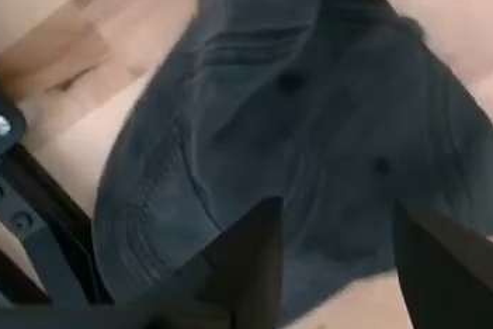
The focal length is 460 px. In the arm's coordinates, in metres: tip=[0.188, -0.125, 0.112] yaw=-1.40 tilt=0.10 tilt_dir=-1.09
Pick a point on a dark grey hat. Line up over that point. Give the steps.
Dark grey hat: at (302, 106)
Spot straight below the gripper: (302, 116)
Error right in the image ≈ 0.000 m
Error up in the image ≈ 0.005 m
Image right, in the arm's axes = (cos(yaw), sin(yaw)) = (cos(-1.40), sin(-1.40)) = (0.170, -0.985)
Image up, in the arm's axes = (-sin(yaw), cos(yaw)) = (0.985, 0.170)
Move = error right · image right + error up · image up = 0.000 · (0.170, -0.985) + 0.005 · (0.985, 0.170) = (0.005, 0.001) m
Goal = tip + move = (0.188, -0.125) + (0.005, 0.001) = (0.193, -0.124) m
Distance to move = √(0.005² + 0.001²) = 0.005 m
Lined up before the move (within 0.02 m)? 0.005 < 0.02, so yes
